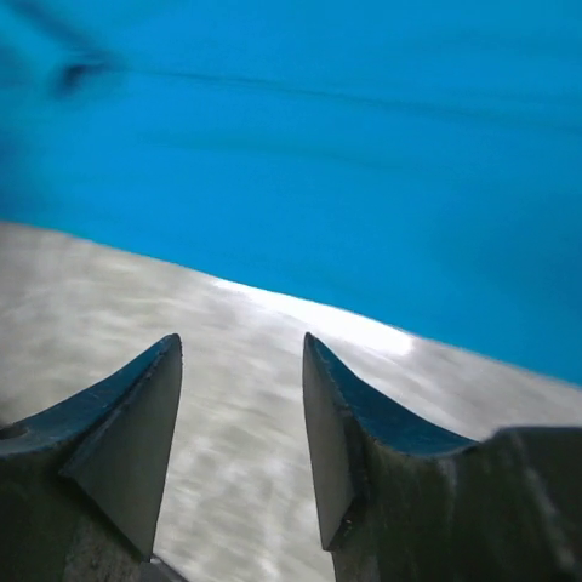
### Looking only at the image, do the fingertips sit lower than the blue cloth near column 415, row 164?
yes

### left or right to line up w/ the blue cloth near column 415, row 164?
right

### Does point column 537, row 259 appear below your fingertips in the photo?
no

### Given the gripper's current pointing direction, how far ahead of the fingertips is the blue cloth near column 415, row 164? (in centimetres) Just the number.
11.1

